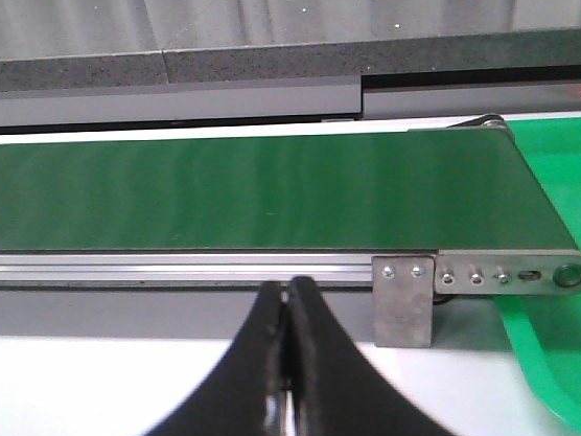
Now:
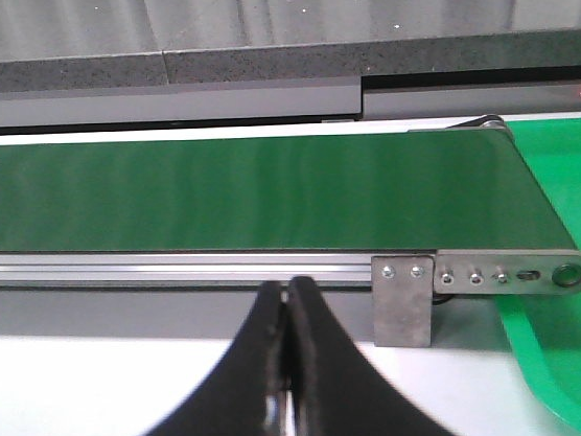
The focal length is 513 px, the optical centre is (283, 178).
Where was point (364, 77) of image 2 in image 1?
[364, 77]
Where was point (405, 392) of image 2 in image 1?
[406, 393]
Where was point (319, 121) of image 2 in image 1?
[319, 121]
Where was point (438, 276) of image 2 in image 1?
[439, 276]
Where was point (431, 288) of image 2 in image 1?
[431, 288]
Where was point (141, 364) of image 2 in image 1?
[141, 364]
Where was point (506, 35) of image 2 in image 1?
[506, 34]
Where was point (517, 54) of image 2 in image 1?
[518, 54]
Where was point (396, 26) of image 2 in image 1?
[396, 25]
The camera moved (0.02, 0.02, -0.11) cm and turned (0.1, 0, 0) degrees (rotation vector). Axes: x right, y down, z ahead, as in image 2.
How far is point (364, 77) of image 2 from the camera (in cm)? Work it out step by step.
Match in image 1: (364, 77)
Lens distortion: small
Corrected for the turn = (364, 77) rotated by (-0.1, 0, 0) degrees = (364, 78)
Disparity in y = 78 - 77 = 1 px, too small to triangulate
Depth ≈ 59.5 cm
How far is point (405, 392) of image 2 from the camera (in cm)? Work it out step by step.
Match in image 1: (406, 393)
Lens distortion: small
Corrected for the turn = (406, 393) rotated by (-0.1, 0, 0) degrees = (406, 394)
Disparity in y = 394 - 392 = 2 px, too small to triangulate
Depth ≈ 28.9 cm
